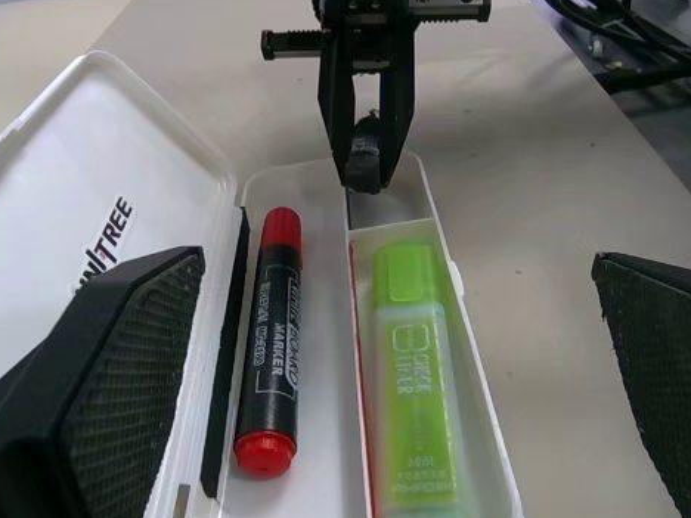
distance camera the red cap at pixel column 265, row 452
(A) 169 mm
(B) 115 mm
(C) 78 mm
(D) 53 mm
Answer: (A) 169 mm
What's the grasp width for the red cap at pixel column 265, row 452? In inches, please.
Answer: 0.6 in.
